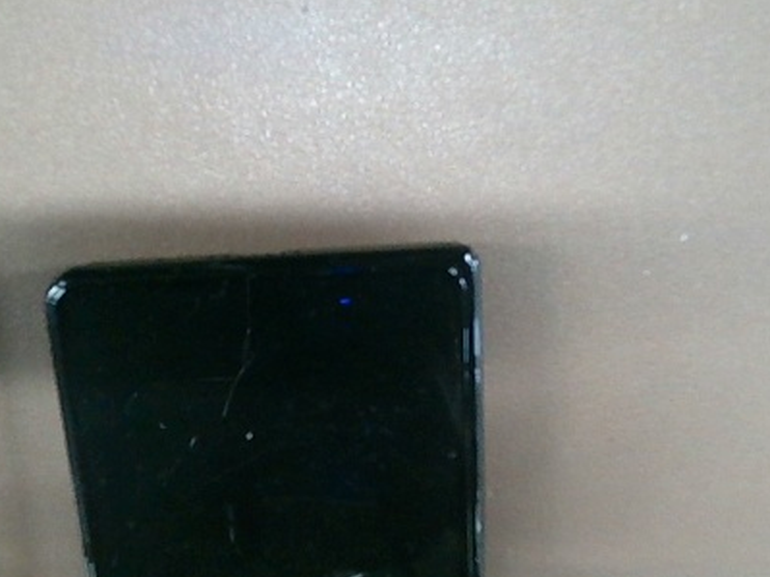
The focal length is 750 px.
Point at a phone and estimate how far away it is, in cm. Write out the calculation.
Location: (271, 412)
Edge pixels: (85, 541), (478, 531)
Size in the image = sqrt((478 - 85)^2 + (541 - 531)^2) = 393 px
Actual size ≈ 6.9 cm
Depth = focal length * actual size / size in the image = 750 * 6.9 / 393 = 13.2 cm
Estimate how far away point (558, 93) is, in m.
0.13
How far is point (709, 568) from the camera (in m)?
0.15
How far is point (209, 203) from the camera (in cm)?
13.3
